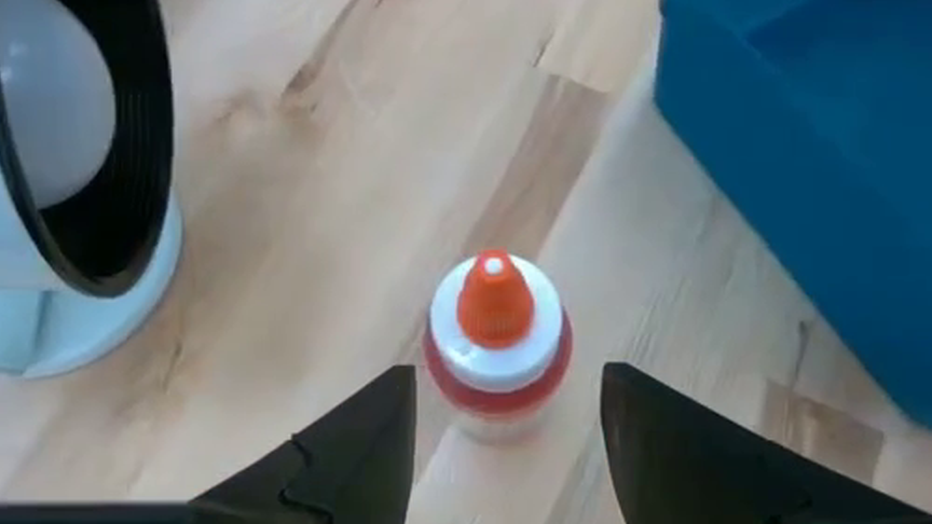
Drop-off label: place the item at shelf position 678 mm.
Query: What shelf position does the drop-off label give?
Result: 678 mm
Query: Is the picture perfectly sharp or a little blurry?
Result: A little blurry
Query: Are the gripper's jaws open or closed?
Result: The gripper is open.
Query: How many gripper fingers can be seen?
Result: Two
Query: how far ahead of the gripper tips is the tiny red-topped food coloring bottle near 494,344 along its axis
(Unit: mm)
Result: 11 millimeters.
